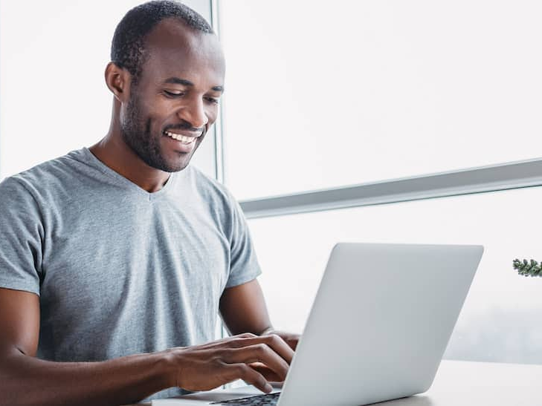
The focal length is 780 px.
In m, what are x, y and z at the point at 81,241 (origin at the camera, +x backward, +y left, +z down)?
(-1.27, 0.31, 0.06)

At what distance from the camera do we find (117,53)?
4.70 ft

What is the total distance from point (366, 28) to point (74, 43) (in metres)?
1.22

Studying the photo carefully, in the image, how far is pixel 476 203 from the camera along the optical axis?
64.9 inches

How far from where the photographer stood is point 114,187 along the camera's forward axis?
4.48 feet

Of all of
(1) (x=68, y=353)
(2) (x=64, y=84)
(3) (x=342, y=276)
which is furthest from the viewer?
(2) (x=64, y=84)

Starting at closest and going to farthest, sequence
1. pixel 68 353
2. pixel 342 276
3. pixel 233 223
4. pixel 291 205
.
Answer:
pixel 342 276 → pixel 68 353 → pixel 233 223 → pixel 291 205

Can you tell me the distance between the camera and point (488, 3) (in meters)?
1.68

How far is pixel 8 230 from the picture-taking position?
46.6 inches

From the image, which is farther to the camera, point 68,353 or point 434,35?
point 434,35

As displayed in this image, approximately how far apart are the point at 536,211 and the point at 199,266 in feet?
2.23

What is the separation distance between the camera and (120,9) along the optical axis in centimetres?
248

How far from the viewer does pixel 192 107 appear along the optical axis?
136 centimetres

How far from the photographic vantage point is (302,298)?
195 centimetres

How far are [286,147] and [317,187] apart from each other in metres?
0.16

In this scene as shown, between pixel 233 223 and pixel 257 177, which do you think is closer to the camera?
pixel 233 223

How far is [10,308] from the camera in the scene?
3.71 feet

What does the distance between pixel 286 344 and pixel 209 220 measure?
540 mm

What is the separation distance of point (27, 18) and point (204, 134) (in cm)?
180

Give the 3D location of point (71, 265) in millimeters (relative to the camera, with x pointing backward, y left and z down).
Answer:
(-1250, 324, 102)

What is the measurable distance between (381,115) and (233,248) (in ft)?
1.75

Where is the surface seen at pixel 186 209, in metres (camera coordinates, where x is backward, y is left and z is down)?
(-1.46, 0.16, 0.01)
